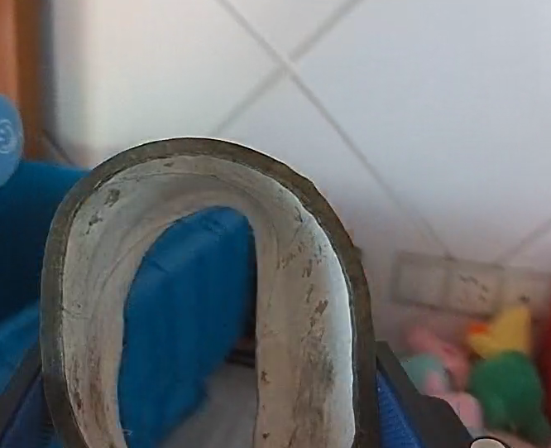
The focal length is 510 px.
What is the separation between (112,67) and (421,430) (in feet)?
2.691

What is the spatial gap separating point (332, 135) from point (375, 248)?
0.183 m

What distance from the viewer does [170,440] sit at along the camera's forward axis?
0.599 m

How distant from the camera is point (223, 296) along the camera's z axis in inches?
21.97

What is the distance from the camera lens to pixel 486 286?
72.6 centimetres

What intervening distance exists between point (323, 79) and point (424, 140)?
0.168m

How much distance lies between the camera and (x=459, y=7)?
618mm

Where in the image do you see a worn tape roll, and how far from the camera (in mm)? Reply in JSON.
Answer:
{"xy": [205, 375], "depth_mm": 549}

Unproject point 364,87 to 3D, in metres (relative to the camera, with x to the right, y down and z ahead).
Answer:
(0.128, -0.190, 0.695)

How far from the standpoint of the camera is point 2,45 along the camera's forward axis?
0.709 m

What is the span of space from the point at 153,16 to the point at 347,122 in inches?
13.58

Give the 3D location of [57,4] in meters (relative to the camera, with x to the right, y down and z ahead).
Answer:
(-0.374, -0.387, 0.775)

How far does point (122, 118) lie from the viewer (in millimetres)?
816

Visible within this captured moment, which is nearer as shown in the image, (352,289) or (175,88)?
(352,289)

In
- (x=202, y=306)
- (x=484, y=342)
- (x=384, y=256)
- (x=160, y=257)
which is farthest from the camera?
(x=384, y=256)

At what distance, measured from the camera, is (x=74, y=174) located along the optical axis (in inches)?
26.80

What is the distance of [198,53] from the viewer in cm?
74.2

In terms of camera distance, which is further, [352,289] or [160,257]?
[160,257]
